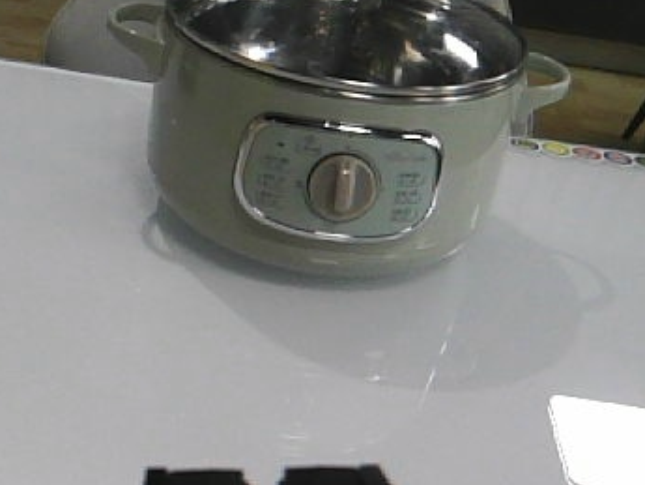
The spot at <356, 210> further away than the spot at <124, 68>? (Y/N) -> N
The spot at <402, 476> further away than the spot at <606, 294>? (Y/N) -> N
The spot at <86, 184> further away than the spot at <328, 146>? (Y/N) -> Y
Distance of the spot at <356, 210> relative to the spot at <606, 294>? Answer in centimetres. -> ~21.9 cm
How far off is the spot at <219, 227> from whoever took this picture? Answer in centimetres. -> ~57.6 cm
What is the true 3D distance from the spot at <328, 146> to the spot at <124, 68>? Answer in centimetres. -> ~44.0 cm
